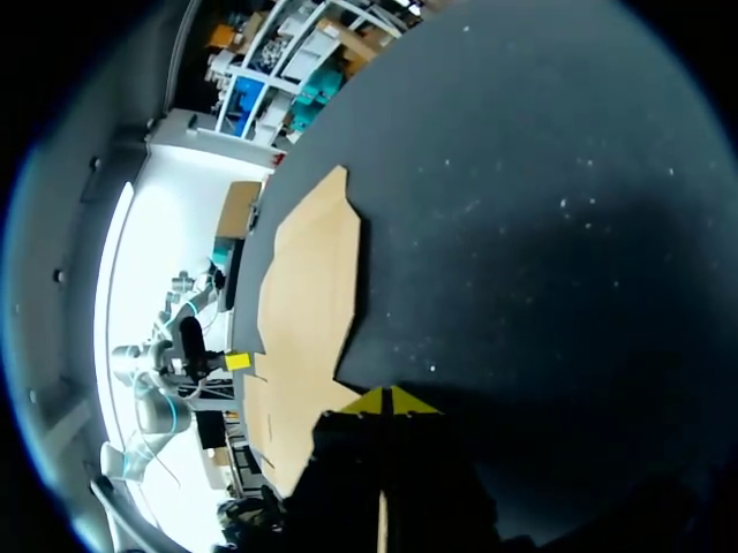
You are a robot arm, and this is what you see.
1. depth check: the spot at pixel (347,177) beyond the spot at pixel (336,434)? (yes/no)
Yes
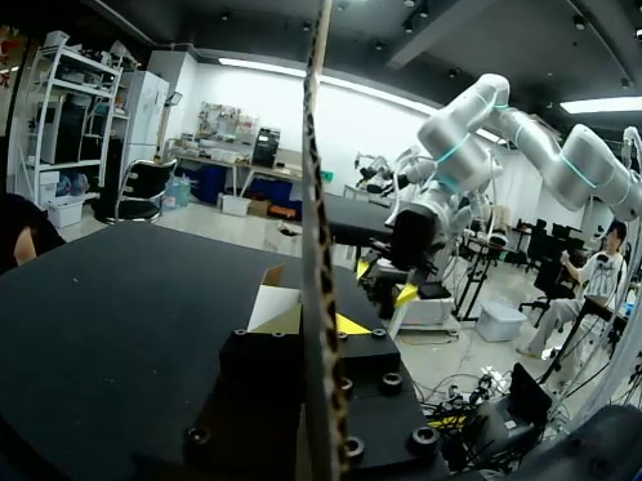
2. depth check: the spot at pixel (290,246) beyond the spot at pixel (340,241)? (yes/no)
Yes
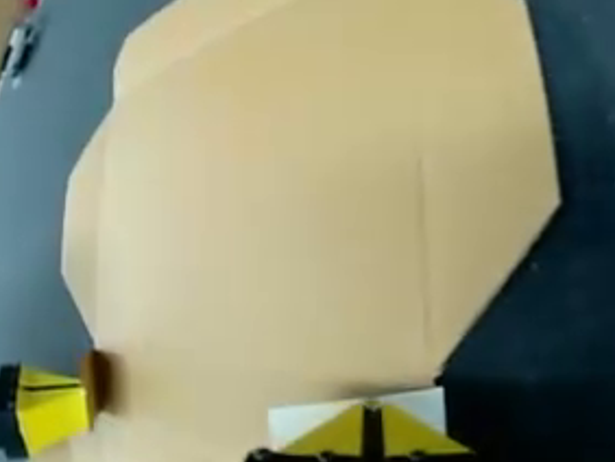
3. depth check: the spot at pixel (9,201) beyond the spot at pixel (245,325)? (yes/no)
Yes
